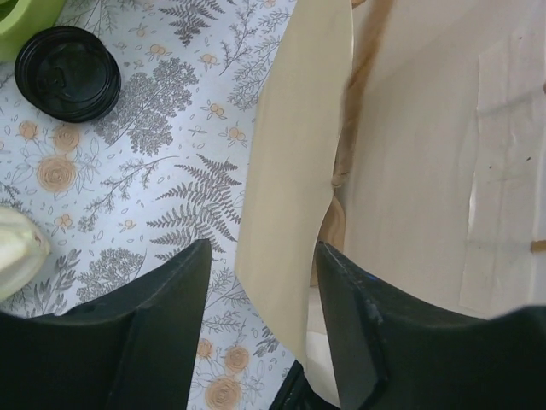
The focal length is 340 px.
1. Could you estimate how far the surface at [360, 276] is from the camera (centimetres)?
10.1 centimetres, roughly.
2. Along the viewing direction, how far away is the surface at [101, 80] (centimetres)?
Around 34.5 centimetres.
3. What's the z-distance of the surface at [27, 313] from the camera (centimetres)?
Somewhere near 34.5 centimetres.
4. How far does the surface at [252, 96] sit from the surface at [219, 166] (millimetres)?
About 95 millimetres apart.
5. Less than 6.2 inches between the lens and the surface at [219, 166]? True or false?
False.
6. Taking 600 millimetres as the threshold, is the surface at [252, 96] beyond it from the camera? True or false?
False.
